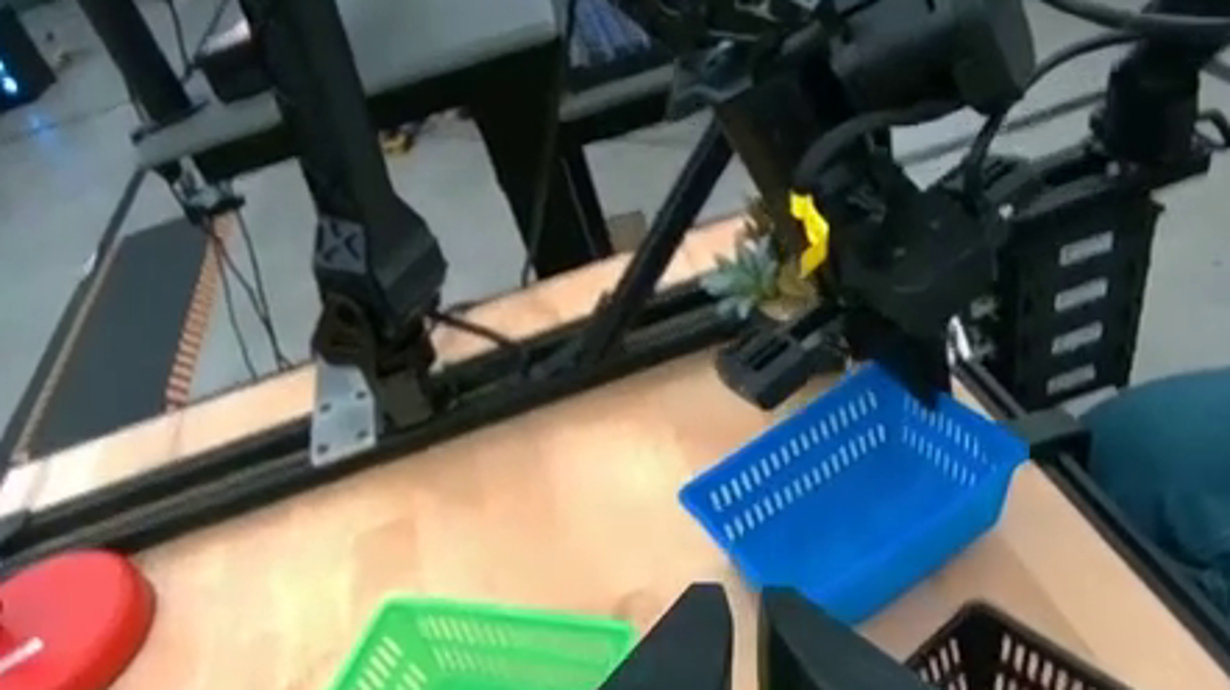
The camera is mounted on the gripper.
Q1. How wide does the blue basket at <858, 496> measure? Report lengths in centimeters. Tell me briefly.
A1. Width-wise, the blue basket at <858, 496> comes in at 15.3 centimeters.

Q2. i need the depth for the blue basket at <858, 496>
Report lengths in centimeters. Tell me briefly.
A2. In this image, the depth of the blue basket at <858, 496> is roughly 52.9 centimeters.

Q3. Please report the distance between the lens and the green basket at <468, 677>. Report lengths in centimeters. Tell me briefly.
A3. From where the picture was taken, the green basket at <468, 677> is about 50.0 centimeters away.

